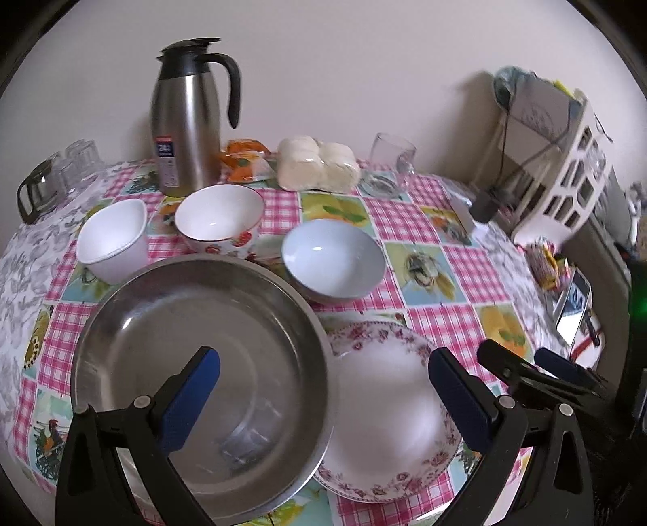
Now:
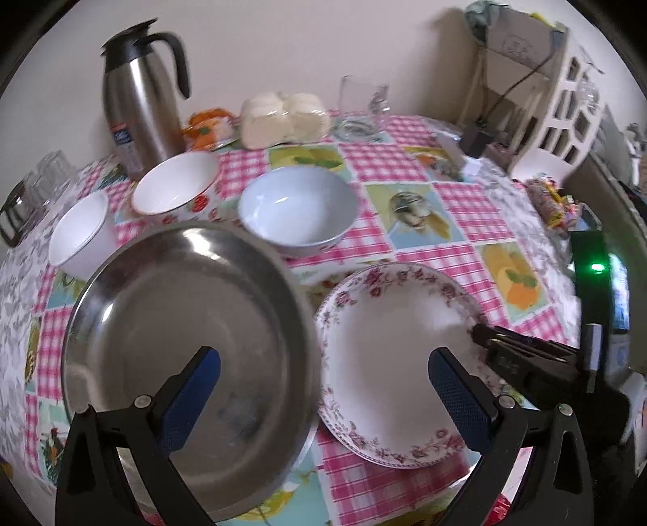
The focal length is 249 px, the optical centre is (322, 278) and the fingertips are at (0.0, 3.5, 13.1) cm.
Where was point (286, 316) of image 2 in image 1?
[306, 354]
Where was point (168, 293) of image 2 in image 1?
[195, 316]
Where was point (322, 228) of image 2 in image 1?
[349, 282]
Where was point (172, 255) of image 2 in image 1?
[206, 282]
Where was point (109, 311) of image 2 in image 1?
[131, 320]
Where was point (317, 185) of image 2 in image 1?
[348, 241]
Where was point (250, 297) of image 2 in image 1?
[275, 334]
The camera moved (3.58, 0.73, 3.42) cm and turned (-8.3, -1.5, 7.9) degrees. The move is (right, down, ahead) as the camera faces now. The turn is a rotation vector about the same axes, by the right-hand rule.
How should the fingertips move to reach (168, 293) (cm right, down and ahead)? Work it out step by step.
Same point in image 1: (195, 316)
Lens distortion: too large to triangulate
Depth ~ 18.6 cm
Right of the camera ~ -13.4 cm
Down from the camera ~ 1.3 cm
From the fingertips = (right, down, depth) - fingertips = (-13.4, 1.3, 18.6) - (0.0, 3.5, 13.1) = (-13.4, -2.2, 5.5) cm
Between the fingers? no
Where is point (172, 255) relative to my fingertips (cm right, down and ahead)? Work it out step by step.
Same point in image 1: (206, 282)
Lens distortion: too large to triangulate
Depth ~ 19.0 cm
Right of the camera ~ -13.2 cm
Down from the camera ~ -2.0 cm
From the fingertips = (right, down, depth) - fingertips = (-13.2, -2.0, 19.0) - (0.0, 3.5, 13.1) = (-13.2, -5.5, 5.9) cm
Between the fingers? no
